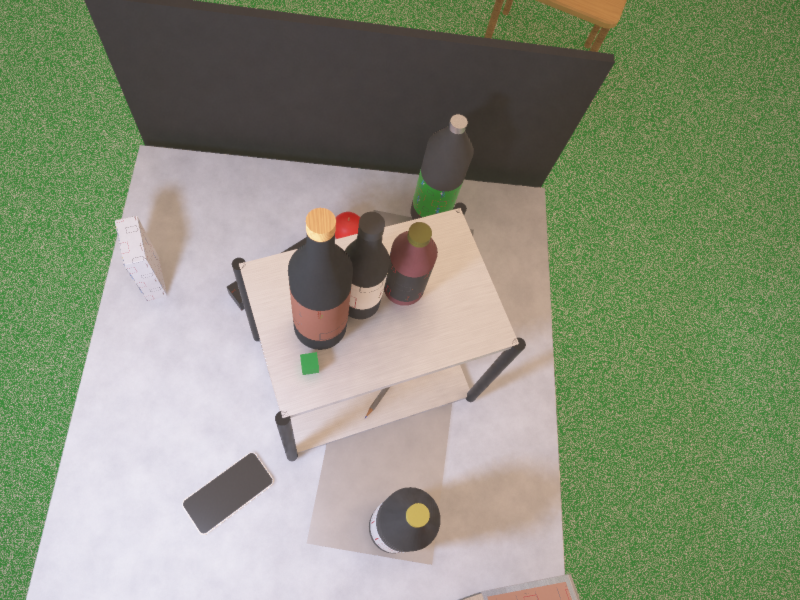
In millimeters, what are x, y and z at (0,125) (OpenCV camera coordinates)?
(-1414, -618, 2221)

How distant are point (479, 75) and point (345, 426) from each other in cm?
70.2

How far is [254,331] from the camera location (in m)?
1.168

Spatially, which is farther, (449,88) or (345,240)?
(449,88)

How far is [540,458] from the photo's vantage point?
47.33 inches

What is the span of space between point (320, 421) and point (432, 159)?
20.71 inches

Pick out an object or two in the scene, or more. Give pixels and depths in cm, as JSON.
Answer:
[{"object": "block", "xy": [309, 363], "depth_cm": 85.7}]

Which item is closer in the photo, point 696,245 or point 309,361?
point 309,361

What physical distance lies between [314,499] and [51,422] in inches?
45.14

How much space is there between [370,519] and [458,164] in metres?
0.655

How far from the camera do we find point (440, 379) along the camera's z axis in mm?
1222

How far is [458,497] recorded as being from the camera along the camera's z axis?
45.52 inches

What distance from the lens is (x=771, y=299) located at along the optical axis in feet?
7.618

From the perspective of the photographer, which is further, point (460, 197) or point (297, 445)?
point (460, 197)

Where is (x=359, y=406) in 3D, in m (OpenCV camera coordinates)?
(-0.076, 0.201, 1.182)

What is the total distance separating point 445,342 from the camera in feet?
3.009

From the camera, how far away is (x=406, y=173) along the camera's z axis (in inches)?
55.79

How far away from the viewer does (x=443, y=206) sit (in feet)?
4.185
